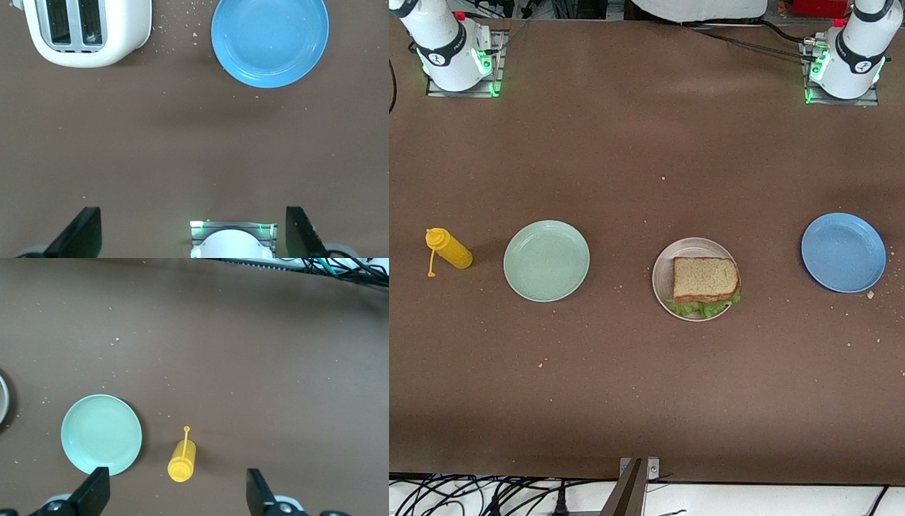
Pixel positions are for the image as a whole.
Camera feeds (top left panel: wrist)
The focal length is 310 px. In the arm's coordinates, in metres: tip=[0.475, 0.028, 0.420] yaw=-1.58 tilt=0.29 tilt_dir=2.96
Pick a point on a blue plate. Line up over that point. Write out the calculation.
Blue plate: pixel (270, 27)
Spot straight below the gripper: (219, 43)
Gap right in the image ≈ 0.089 m
Gap up in the image ≈ 0.025 m
Image right, in the arm's axes = (cos(yaw), sin(yaw)) = (cos(-1.58), sin(-1.58)) = (-0.009, -1.000)
Image up, in the arm's axes = (-sin(yaw), cos(yaw)) = (1.000, -0.009)
Move = gap right × image right + gap up × image up = 0.089 × (-0.009, -1.000) + 0.025 × (1.000, -0.009) = (0.024, -0.089) m
Goal = tip + move = (0.475, 0.028) + (0.024, -0.089) = (0.499, -0.061) m
Distance to move = √(0.024² + (-0.089)²) = 0.092 m
Already lined up (within 0.02 m)? 0.092 ≥ 0.02, so no
